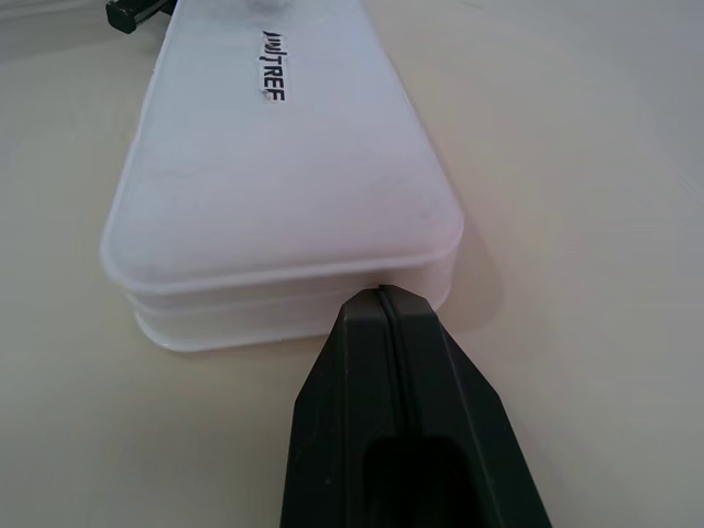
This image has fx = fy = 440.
How far away does pixel [263, 249] sit from the point where this was shot, in inches? Return JSON.
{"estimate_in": 3.4}
Which one is closer up, pixel [250, 255] or pixel [300, 419]? Return JSON.
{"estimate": "pixel [300, 419]"}
Does pixel [312, 238] sit beyond the 2 in mark from the camera? Return JSON.
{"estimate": true}
What's the depth of pixel [301, 193] in this frame, in inches? Return JSON.
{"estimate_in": 3.7}
